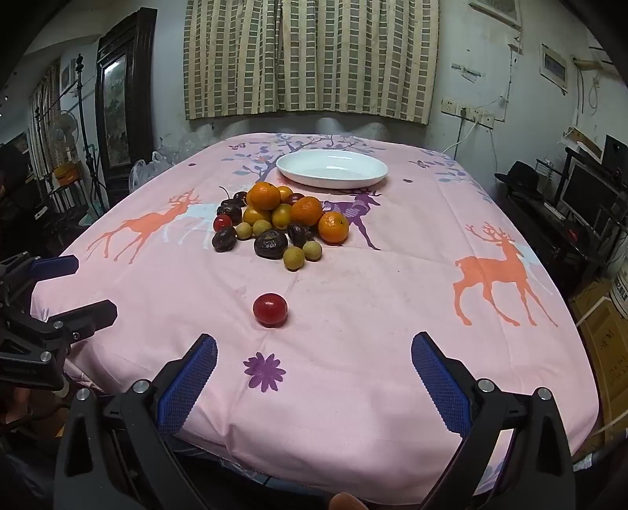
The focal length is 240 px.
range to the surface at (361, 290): 26 centimetres
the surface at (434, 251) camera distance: 32 centimetres
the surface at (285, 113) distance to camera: 116 centimetres
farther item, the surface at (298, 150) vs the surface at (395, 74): The surface at (395, 74)
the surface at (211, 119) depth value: 123 centimetres
